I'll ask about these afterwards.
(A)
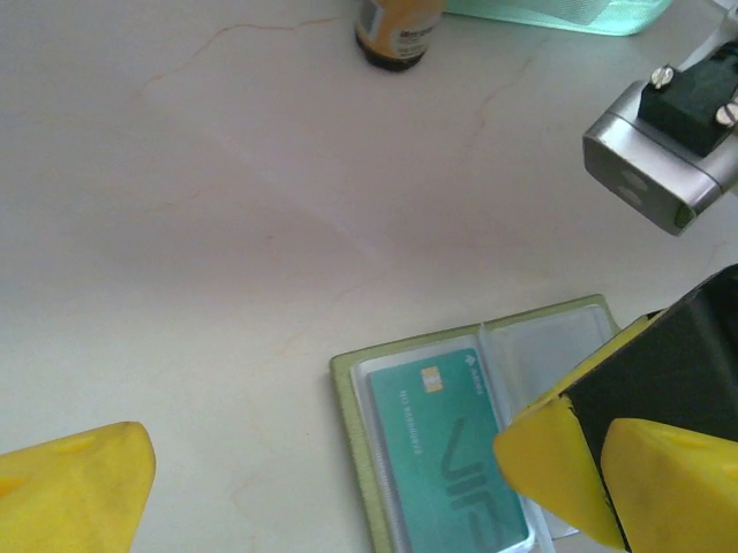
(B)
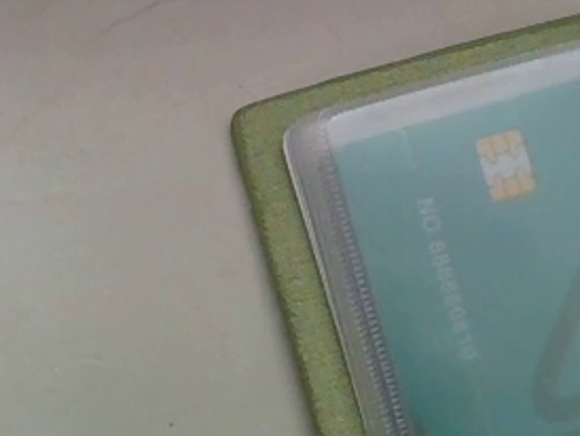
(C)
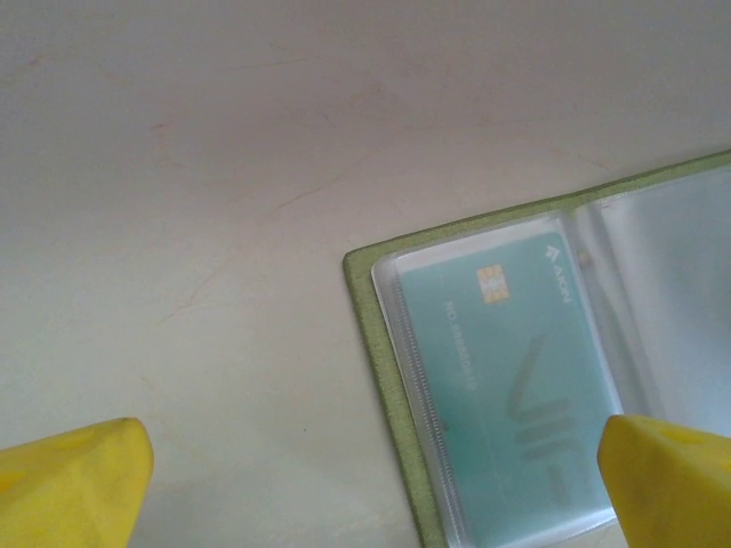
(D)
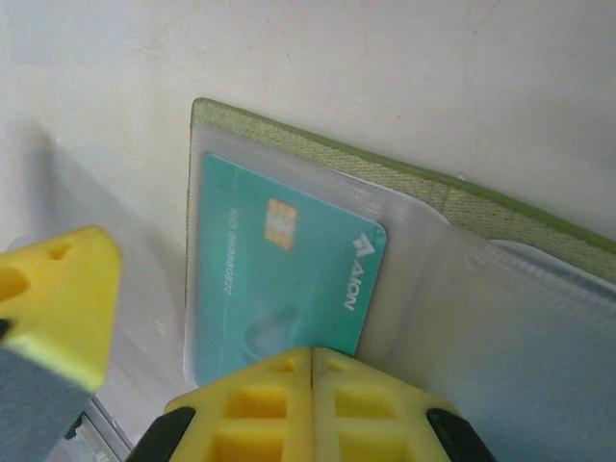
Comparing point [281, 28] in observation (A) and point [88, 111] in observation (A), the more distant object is point [281, 28] in observation (A).
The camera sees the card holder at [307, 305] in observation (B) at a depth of 14.7 cm.
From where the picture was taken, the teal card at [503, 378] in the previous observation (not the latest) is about 14.0 cm away.
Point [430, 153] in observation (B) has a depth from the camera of 14.6 cm.
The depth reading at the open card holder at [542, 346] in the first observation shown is 23.1 cm.
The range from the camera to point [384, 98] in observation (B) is 14.7 cm.
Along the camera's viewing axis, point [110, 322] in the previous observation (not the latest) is 13.6 cm out.
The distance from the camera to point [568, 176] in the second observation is 14.9 cm.
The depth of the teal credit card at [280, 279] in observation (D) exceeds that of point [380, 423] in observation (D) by 4.2 cm.
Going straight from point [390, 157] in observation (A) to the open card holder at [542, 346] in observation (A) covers 13.0 cm.
